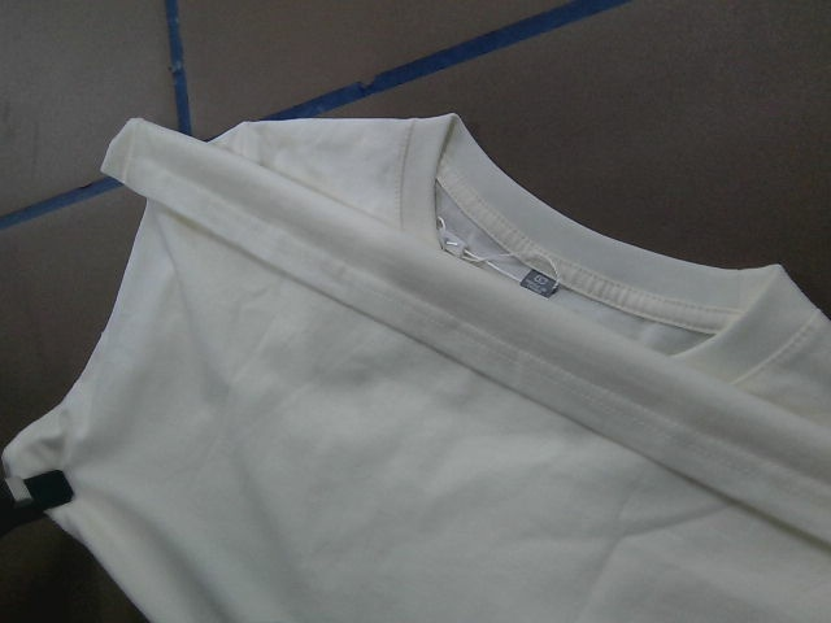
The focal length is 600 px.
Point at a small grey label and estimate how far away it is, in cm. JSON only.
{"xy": [538, 282], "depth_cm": 28.2}
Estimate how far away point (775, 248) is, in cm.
24.6
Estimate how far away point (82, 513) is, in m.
0.37
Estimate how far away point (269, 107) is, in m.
0.35
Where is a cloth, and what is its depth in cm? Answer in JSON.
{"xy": [327, 418], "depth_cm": 31.8}
